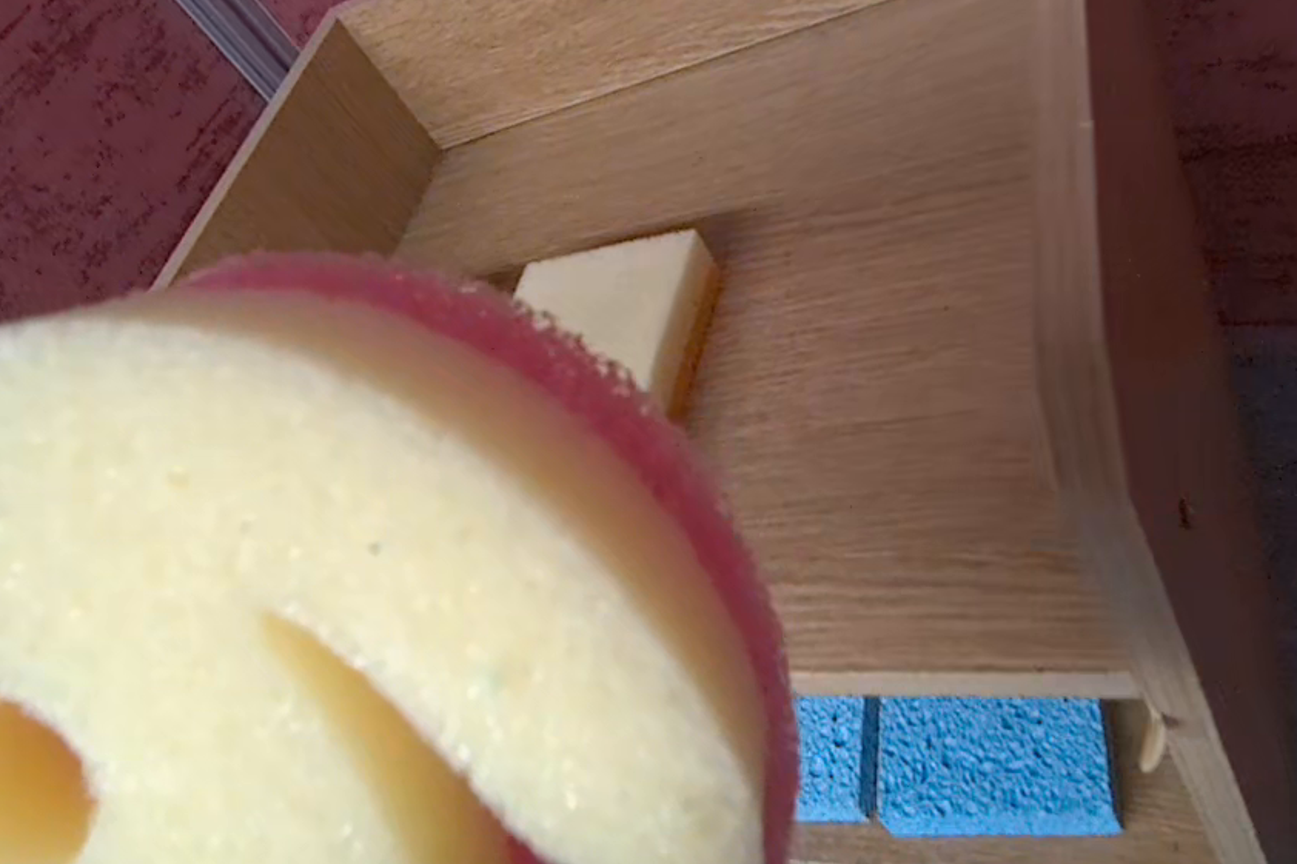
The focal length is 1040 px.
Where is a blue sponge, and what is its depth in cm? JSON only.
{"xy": [988, 769], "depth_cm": 34.3}
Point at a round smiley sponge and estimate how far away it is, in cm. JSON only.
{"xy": [217, 627], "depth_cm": 7.9}
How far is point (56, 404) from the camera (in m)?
0.081
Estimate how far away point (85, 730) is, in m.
0.083
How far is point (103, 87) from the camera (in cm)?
73.8
